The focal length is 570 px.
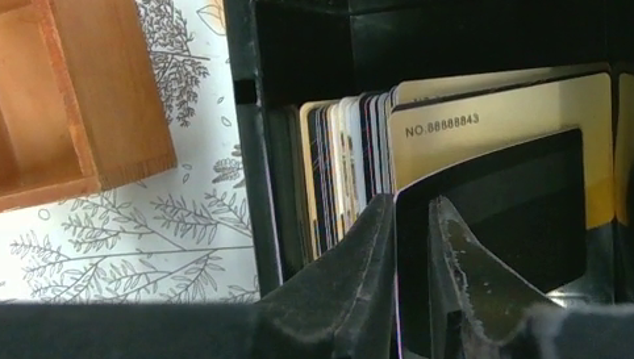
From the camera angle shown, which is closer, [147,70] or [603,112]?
[603,112]

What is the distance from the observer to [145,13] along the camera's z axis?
0.261 metres

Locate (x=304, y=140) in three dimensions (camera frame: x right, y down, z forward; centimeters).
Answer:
(-0.3, -1.2, 17.6)

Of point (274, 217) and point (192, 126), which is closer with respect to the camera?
point (274, 217)

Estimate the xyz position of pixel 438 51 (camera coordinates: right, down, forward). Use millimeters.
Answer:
(46, -48, 209)

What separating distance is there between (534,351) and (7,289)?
13.48 inches

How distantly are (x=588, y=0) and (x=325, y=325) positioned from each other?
0.528 ft

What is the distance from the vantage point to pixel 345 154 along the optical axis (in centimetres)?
16.6

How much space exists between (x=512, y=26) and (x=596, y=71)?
0.040 m

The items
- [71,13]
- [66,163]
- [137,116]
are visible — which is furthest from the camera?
[66,163]

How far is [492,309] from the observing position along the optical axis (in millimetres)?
75

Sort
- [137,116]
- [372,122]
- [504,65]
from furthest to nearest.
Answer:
[137,116]
[504,65]
[372,122]

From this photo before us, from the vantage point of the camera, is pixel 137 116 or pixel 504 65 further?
pixel 137 116

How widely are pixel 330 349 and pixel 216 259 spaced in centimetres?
22.3

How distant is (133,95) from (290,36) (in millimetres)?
103

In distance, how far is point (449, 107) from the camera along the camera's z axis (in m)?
0.154

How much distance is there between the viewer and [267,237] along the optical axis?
17.8 cm

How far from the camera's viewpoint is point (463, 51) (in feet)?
0.673

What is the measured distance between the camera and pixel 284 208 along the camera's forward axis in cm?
17.6

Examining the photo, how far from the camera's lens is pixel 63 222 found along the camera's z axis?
12.06 inches

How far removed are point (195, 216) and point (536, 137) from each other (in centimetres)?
16.8

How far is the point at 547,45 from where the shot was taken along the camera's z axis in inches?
7.51

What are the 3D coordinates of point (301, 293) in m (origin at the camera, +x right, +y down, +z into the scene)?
(-0.002, 0.017, 0.086)
